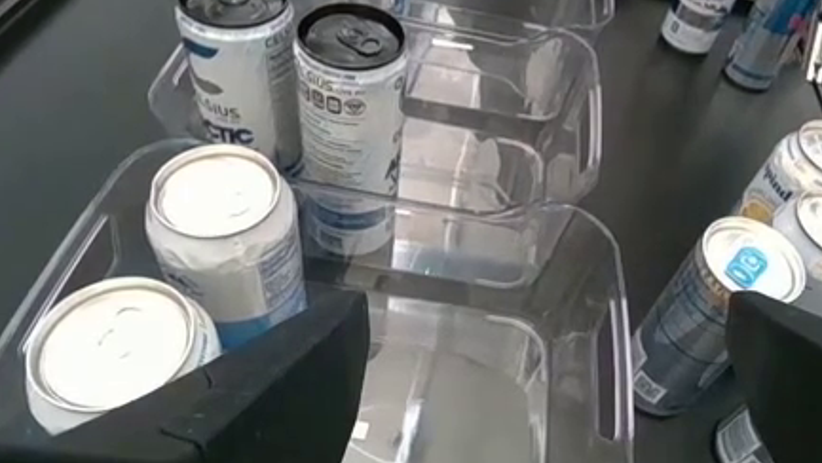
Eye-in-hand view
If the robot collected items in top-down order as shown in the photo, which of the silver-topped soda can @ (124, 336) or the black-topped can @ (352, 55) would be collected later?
the silver-topped soda can
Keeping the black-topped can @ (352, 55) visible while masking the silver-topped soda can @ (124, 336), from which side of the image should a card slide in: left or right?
left
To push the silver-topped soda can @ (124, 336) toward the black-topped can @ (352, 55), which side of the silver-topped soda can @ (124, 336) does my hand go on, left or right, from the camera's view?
left
